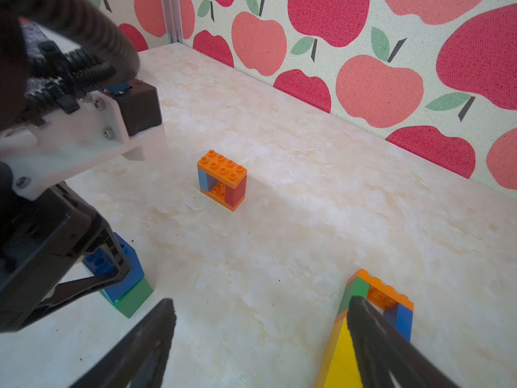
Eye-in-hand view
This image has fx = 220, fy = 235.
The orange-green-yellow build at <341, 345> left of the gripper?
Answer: nope
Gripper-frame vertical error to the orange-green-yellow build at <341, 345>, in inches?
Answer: down by 5.2 inches
